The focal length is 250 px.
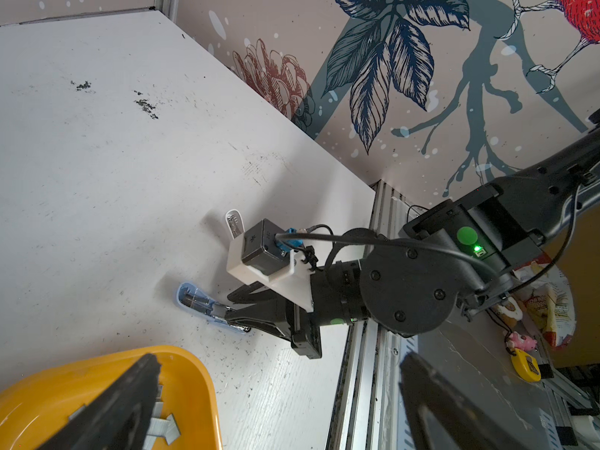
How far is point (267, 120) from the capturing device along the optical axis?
59.8 cm

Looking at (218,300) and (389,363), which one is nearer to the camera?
(218,300)

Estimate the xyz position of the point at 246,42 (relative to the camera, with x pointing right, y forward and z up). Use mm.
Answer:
(-136, 624, 433)

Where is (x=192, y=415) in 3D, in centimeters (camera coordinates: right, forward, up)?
(-10.2, 23.5, -16.8)

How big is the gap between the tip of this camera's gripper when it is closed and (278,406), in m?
0.26

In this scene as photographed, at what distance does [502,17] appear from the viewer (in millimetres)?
468

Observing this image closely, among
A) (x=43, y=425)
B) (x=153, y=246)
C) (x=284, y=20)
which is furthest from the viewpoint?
(x=284, y=20)

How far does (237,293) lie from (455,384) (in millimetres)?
441

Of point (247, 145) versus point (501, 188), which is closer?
point (501, 188)

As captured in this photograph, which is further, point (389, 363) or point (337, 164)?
point (337, 164)

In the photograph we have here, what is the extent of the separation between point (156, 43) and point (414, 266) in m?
0.66

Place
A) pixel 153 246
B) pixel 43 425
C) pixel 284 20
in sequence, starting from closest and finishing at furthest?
pixel 43 425
pixel 153 246
pixel 284 20

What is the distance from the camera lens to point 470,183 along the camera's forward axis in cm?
68.1

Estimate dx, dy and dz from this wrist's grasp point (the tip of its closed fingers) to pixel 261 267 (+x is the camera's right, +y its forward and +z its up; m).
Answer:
(-0.022, 0.104, 0.017)

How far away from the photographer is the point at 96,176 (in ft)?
1.05

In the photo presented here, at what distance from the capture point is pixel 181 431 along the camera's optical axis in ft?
0.79

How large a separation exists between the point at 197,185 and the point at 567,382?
92.7cm

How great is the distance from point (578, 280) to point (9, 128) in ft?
4.43

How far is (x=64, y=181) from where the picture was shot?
0.29 m

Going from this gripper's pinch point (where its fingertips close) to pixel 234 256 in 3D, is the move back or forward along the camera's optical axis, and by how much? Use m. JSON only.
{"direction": "forward", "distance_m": 0.107}

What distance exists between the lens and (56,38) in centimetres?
39.1

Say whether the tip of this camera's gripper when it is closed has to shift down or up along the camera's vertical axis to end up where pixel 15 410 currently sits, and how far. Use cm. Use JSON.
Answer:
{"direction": "down", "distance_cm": 7.7}

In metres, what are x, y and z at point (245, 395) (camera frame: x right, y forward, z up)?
(-0.064, 0.293, -0.184)

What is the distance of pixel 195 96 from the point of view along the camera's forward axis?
504mm

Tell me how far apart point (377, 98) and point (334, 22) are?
17.9 centimetres

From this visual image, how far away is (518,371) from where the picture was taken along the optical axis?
0.60m

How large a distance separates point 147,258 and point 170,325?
8.4 cm
